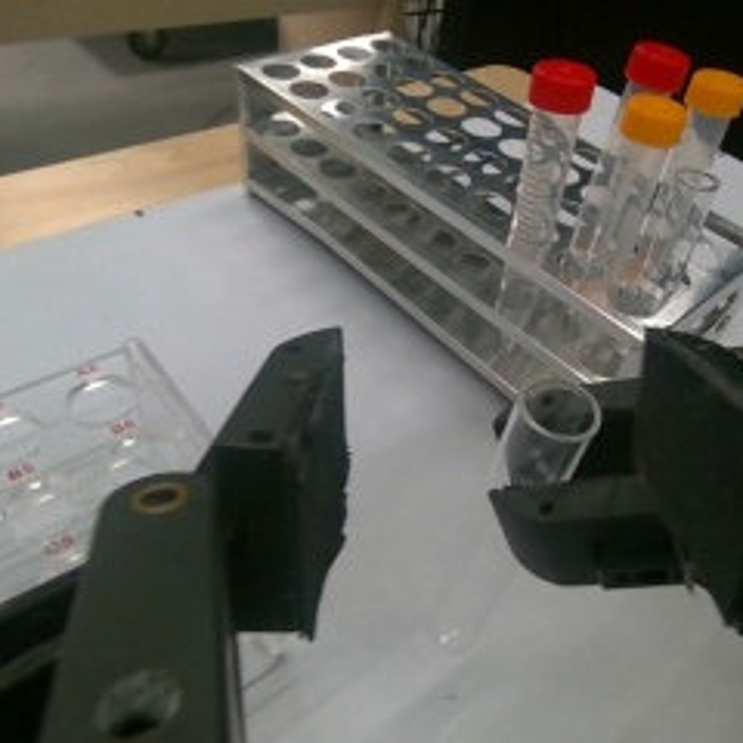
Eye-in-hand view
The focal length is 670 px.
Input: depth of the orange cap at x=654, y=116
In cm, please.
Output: 22.2 centimeters.
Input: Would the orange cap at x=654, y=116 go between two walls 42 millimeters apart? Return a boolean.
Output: True
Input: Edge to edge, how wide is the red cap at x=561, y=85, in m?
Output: 0.020 meters.
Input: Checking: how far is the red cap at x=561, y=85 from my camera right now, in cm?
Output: 21.3 centimeters.
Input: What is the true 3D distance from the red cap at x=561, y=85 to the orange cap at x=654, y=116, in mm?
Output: 34 millimeters.
